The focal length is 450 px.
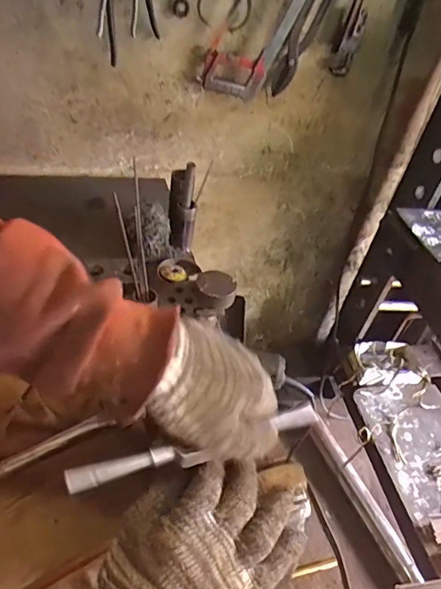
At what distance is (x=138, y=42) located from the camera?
87.5cm

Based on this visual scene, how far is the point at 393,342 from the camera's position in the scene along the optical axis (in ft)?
4.710

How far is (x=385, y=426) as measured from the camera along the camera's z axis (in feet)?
4.085

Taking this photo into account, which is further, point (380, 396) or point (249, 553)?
point (380, 396)

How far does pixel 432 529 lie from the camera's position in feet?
3.462

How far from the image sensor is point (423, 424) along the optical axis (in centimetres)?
128.1

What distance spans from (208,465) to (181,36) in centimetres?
87.9

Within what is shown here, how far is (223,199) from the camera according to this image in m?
1.222

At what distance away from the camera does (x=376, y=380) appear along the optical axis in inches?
52.36

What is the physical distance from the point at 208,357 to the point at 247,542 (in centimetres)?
14.5

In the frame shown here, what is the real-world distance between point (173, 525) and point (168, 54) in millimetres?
916

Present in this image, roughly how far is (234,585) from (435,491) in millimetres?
1017

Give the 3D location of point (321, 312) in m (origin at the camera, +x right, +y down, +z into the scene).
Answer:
(0.364, 0.067, 1.616)

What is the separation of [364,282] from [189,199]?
56.3cm

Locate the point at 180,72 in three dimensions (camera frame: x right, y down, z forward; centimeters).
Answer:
(-8.3, -46.9, 99.0)

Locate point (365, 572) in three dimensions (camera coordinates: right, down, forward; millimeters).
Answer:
(424, 810, 1273)

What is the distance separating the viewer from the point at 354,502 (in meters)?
1.388

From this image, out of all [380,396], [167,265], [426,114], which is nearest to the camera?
[167,265]

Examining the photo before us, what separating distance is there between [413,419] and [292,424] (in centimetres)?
106.5

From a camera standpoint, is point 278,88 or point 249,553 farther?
point 278,88

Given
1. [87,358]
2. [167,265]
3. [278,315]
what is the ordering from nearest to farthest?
[87,358] → [167,265] → [278,315]

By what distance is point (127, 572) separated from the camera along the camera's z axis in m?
0.321

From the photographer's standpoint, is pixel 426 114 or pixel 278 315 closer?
pixel 426 114
